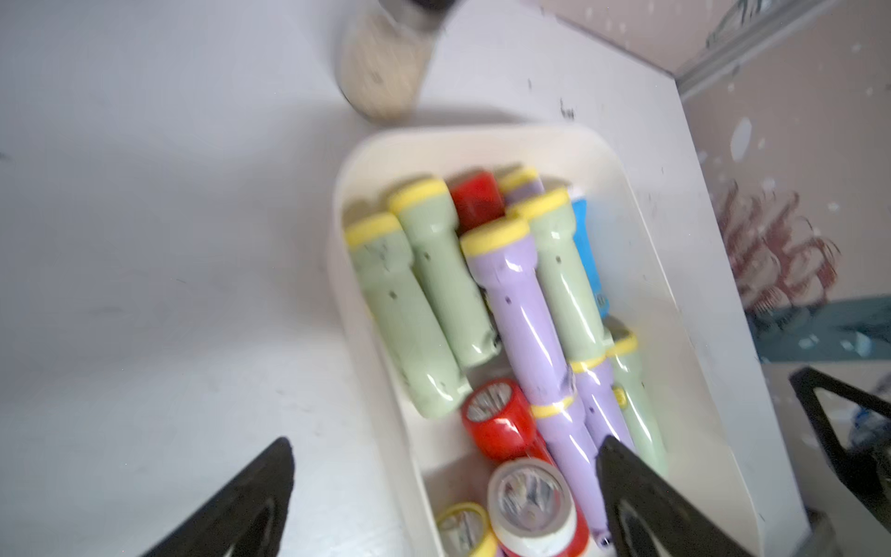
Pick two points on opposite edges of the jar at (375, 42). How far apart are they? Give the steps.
Actual span ≈ 6.5 cm
Edges: (343, 29), (428, 65)
Span in the image = √((428 - 343)² + (65 - 29)²) = 92 px
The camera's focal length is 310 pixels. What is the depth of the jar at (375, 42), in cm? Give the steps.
Depth = focal length · actual span / span in the image = 310 · 6.5 / 92 = 21.9 cm
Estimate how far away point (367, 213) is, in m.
0.208
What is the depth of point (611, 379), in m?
0.258
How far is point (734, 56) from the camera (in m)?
0.553
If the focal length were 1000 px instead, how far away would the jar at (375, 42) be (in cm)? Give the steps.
Depth = focal length · actual span / span in the image = 1000 · 6.5 / 92 = 70.7 cm
